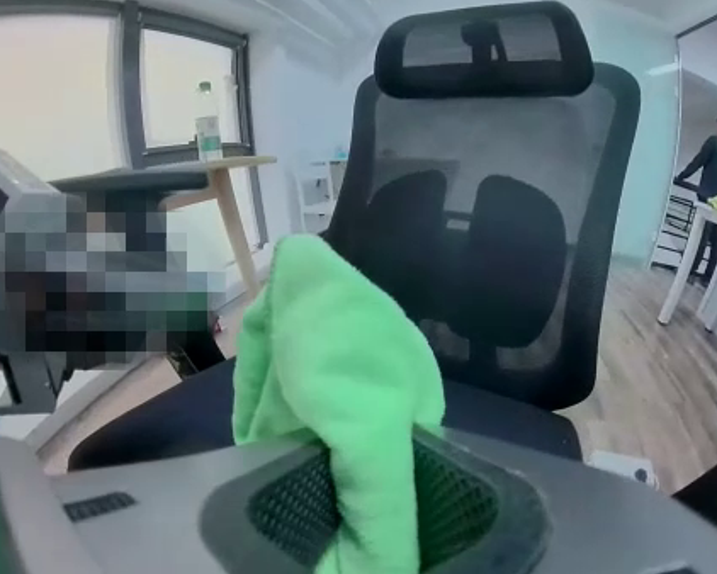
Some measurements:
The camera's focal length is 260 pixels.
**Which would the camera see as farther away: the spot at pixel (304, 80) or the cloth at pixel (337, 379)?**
the spot at pixel (304, 80)

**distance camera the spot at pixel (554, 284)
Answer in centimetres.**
27.4 centimetres

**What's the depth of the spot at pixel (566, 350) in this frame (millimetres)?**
269 millimetres

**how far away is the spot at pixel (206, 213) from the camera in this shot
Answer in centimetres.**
159.0 centimetres

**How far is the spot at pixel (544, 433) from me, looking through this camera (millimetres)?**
224 millimetres

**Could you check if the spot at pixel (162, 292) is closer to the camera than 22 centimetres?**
yes

